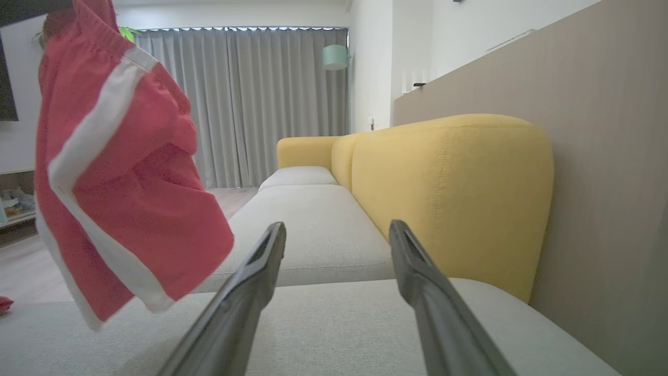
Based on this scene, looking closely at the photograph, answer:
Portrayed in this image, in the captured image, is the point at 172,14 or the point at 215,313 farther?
the point at 172,14

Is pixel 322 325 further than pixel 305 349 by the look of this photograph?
Yes

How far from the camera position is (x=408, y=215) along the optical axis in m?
0.652

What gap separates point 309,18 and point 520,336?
3.944 m

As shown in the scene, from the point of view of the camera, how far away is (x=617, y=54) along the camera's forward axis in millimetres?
445

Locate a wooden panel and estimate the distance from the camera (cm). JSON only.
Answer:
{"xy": [600, 130], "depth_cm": 48.6}

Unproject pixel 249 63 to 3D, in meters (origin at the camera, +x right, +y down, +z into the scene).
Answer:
(-1.102, -1.898, 3.326)

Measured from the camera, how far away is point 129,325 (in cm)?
34.6

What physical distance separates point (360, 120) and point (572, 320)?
2.525 m

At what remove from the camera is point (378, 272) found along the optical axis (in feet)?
2.027

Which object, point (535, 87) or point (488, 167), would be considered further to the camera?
point (535, 87)

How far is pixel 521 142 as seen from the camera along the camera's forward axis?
0.534 m

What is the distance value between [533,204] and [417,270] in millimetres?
633

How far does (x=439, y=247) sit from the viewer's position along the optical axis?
0.582 m

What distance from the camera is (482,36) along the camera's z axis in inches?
47.56

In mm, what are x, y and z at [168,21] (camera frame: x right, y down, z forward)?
(-2055, -2321, 3081)

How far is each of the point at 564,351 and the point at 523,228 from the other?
1.066ft

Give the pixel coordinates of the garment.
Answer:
(120,183)

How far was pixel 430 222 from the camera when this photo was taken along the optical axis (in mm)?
580

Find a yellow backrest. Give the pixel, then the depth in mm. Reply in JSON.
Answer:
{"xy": [454, 198], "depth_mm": 547}
